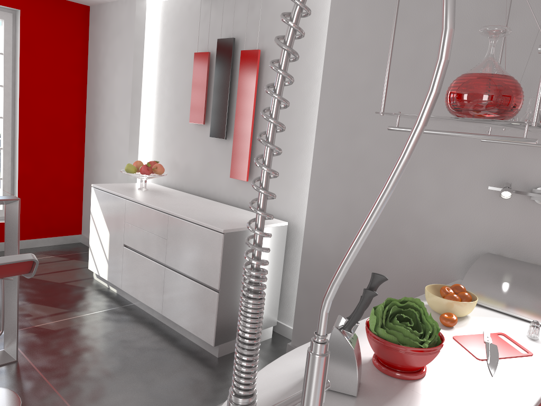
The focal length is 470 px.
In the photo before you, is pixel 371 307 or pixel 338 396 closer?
pixel 338 396

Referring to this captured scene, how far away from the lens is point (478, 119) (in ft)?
4.01

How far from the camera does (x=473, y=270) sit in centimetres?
212

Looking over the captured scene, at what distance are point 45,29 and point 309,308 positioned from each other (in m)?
3.88

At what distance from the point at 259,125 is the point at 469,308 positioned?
2248mm

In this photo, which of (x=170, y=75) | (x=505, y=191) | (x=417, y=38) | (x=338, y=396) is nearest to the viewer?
(x=338, y=396)

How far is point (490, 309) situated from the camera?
2.00 metres

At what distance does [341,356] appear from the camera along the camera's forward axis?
1221 millimetres

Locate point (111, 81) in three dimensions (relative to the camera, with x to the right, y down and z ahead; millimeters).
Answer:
(-1621, -1234, 4767)

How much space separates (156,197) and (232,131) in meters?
0.82

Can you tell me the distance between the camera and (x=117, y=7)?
15.1 feet

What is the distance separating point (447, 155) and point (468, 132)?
15 centimetres

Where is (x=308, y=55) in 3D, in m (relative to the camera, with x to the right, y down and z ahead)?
(0.27, -1.03, 3.26)

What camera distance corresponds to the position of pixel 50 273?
4345 mm

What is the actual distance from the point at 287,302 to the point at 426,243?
1338 mm

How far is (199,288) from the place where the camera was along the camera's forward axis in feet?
10.3

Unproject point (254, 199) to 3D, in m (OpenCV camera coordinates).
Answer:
(-0.02, 0.00, 0.62)

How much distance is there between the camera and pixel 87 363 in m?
2.88

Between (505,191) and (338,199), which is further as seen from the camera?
(338,199)

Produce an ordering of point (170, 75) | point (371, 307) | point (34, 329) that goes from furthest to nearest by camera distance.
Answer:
point (170, 75) → point (34, 329) → point (371, 307)

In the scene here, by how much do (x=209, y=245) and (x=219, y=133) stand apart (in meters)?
1.19

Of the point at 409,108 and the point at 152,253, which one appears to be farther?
the point at 152,253

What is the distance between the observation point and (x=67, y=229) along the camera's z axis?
17.4ft
